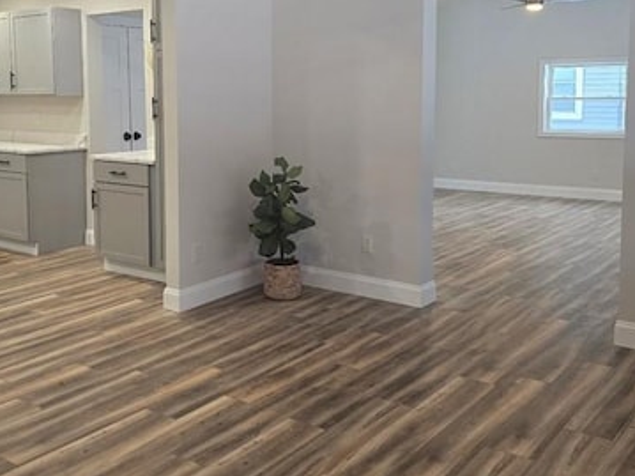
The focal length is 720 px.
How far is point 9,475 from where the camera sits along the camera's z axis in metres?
2.82

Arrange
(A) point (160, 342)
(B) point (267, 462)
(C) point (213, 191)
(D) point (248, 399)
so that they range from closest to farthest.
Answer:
1. (B) point (267, 462)
2. (D) point (248, 399)
3. (A) point (160, 342)
4. (C) point (213, 191)

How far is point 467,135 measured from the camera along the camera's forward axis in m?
10.6

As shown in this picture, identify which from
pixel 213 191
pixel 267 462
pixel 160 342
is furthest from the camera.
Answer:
pixel 213 191

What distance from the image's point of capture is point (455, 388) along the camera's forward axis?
3795 millimetres

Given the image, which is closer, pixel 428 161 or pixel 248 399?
pixel 248 399

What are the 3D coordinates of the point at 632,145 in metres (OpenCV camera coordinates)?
(1.75, -0.53, 4.20)

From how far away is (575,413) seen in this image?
3551mm

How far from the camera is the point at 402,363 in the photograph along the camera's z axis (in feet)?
13.4

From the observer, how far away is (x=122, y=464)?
116 inches

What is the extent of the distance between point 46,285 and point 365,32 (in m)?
3.02

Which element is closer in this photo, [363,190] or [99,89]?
[363,190]

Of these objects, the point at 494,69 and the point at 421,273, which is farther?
the point at 494,69

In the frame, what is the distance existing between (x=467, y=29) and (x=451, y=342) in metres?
6.95

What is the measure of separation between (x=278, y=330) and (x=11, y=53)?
414cm

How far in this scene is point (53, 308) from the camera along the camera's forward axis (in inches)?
191

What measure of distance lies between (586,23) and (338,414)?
764cm

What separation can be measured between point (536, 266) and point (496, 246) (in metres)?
0.77

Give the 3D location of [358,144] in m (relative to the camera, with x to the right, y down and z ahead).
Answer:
(0.28, -0.67, 5.14)

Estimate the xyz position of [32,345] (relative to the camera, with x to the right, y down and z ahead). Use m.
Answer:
(-1.67, 0.63, 4.17)

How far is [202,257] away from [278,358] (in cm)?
122

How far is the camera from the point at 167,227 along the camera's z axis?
194 inches

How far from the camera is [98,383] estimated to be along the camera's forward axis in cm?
369
